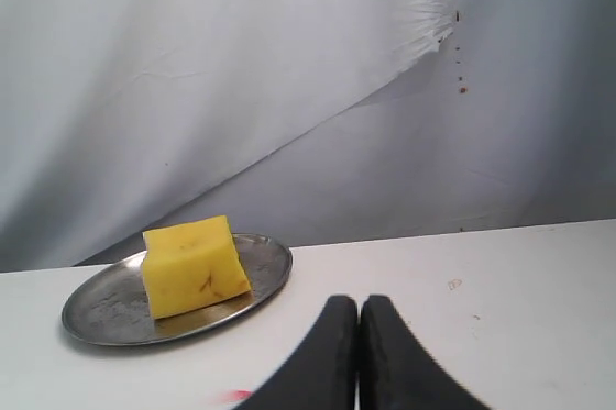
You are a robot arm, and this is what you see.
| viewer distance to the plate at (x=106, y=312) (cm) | 62.5 |
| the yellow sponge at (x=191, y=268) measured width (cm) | 10.1 |
